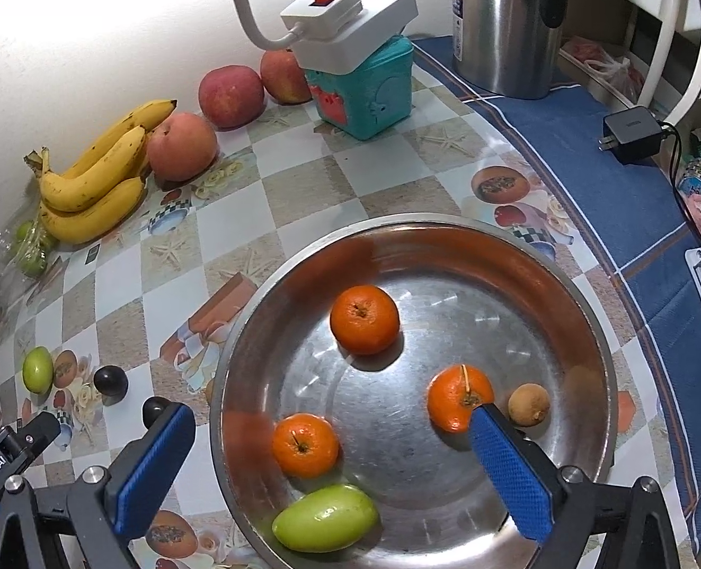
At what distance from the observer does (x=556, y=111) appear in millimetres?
276

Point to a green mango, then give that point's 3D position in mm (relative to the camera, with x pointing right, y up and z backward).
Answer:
[326,518], at (-10, -114, -129)

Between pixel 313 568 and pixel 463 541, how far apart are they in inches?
3.50

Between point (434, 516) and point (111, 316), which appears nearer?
point (434, 516)

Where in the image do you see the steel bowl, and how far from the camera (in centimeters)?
(591, 319), 15.3 centimeters

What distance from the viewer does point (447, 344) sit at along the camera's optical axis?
7.62 inches

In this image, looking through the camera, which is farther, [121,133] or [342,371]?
[121,133]

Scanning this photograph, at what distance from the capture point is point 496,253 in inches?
7.38

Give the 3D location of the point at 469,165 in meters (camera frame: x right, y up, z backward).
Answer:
(0.100, 0.101, -0.249)

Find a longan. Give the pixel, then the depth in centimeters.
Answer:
(529, 404), 15.1 centimeters

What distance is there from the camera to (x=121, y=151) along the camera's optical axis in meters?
0.252

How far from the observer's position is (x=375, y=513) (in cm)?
13.6

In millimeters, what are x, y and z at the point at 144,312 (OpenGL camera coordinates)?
(-175, -21, -236)

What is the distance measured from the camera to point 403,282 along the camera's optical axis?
0.693ft

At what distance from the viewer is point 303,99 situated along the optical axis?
0.313 meters

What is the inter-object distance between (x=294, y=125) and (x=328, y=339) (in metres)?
0.227

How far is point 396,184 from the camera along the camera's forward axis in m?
0.249

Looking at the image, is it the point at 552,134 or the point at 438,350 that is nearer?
the point at 438,350

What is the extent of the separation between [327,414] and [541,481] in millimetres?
144

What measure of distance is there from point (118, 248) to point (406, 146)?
0.975 feet
